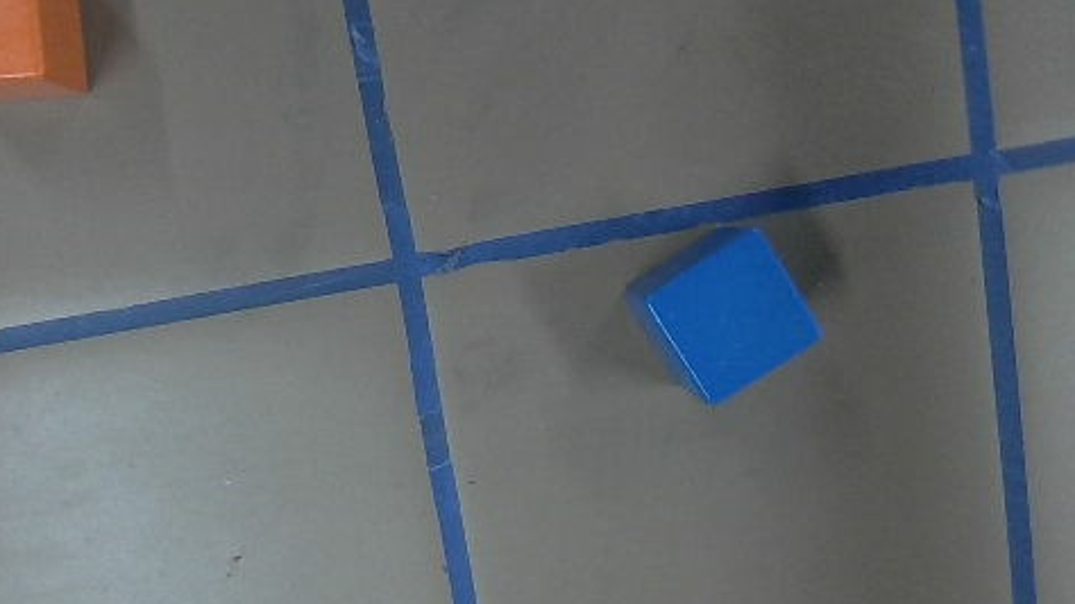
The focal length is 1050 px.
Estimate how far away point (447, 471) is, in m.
0.45
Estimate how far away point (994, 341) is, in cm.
43.6
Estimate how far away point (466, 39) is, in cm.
42.1
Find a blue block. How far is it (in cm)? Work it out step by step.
Pixel: (726, 314)
Edges: (662, 352), (787, 273)
Span in pixels = √((787 - 662)² + (352 - 273)²) = 148 px
Real span ≈ 5.3 cm
Depth = focal length × real span / span in pixels = 1050 × 5.3 / 148 = 37.6 cm
